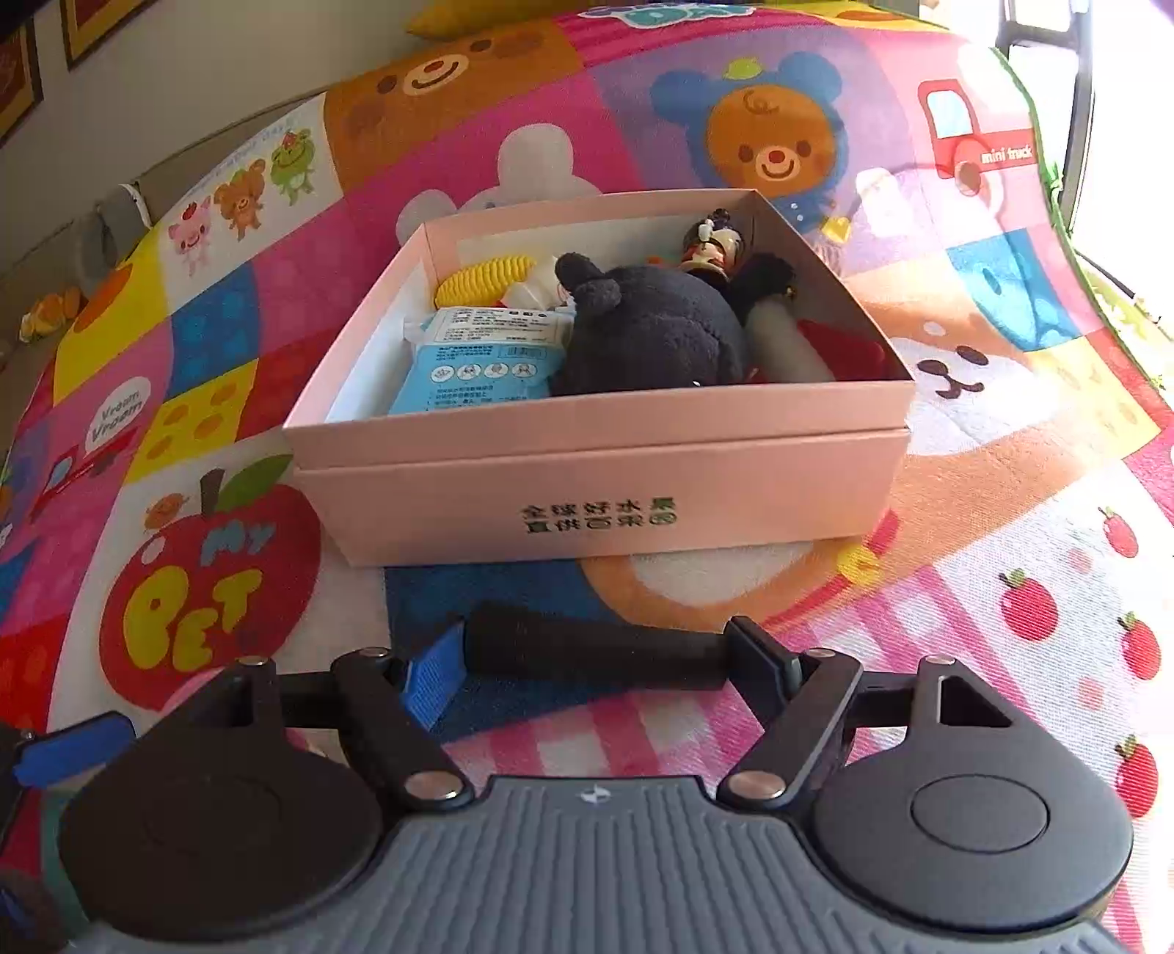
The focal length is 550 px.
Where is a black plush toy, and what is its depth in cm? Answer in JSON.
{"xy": [650, 326], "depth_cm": 17.1}
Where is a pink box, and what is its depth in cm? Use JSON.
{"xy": [629, 472], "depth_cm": 15.6}
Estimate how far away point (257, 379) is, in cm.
31.0
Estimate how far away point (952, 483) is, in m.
0.200
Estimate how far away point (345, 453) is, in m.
0.155
